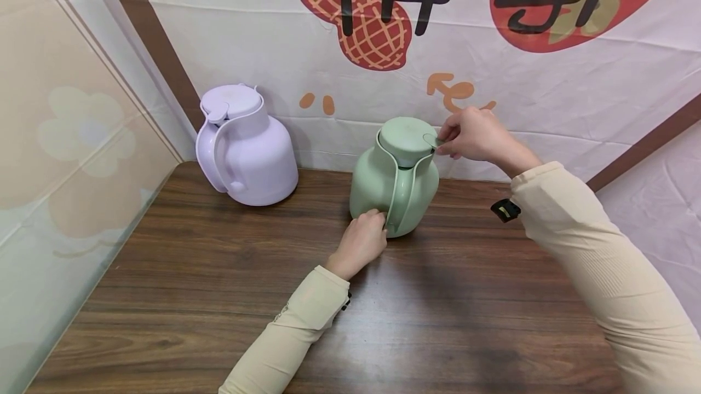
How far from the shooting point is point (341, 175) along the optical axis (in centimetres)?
66.7

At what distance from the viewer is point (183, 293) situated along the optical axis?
0.464 metres

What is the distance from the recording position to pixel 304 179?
2.145 feet

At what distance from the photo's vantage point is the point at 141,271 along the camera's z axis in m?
0.483

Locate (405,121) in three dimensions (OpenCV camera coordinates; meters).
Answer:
(0.063, -0.124, 0.396)

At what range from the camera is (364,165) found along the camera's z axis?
1.482 ft

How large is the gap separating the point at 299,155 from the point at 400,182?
1.167 ft

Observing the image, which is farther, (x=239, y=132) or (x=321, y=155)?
(x=321, y=155)

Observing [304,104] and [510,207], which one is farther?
[304,104]

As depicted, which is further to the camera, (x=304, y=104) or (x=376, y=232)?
(x=304, y=104)

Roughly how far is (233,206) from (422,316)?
0.466 metres

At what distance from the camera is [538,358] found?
0.448 m

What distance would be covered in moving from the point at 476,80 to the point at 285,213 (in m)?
0.481

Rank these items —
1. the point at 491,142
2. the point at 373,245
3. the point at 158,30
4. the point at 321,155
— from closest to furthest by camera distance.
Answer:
the point at 491,142 → the point at 373,245 → the point at 158,30 → the point at 321,155

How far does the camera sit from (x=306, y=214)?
0.590m

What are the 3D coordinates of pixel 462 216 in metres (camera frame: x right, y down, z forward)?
(0.238, 0.055, 0.632)

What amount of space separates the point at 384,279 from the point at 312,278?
0.223 metres

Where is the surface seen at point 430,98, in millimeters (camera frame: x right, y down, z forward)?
(128, -210, 507)

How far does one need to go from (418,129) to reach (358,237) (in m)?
0.195

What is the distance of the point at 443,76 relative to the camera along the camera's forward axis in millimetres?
473

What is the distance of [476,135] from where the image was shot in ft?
0.968

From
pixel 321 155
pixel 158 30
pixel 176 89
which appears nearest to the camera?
pixel 158 30

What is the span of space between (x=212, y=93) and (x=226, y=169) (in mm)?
135
